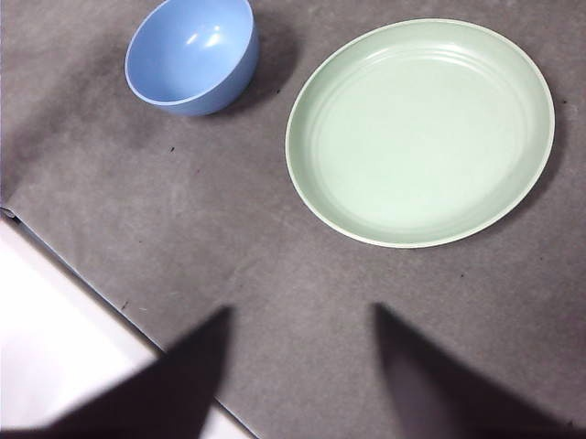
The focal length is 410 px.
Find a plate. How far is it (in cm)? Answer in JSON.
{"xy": [420, 131], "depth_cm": 34.2}
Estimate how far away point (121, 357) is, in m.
0.356
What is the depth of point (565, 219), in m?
0.288
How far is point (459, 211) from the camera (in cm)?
30.8
